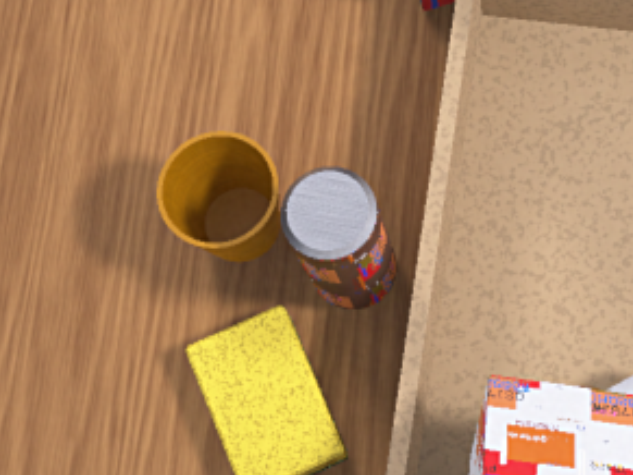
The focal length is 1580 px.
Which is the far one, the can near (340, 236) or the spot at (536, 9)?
The spot at (536, 9).
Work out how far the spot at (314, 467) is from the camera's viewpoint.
Approximately 94.0 cm.
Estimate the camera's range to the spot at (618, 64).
Approximately 100.1 cm.
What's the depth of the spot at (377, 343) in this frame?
Approximately 97.9 cm.
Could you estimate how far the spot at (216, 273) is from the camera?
Approximately 100.4 cm.
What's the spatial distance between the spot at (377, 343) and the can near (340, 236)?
Approximately 13.8 cm.
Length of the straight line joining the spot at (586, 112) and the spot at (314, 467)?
Approximately 28.0 cm.
